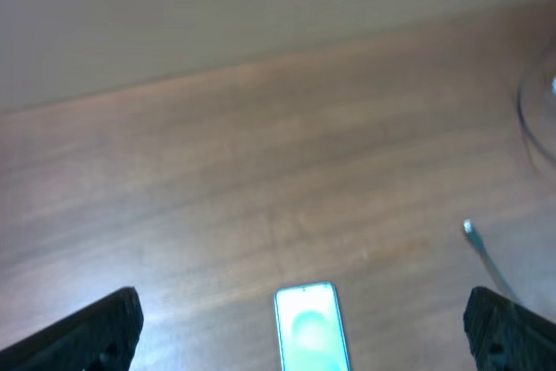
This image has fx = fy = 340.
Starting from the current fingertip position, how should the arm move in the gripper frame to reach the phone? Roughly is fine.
right 0 centimeters, down 23 centimeters, forward 20 centimeters

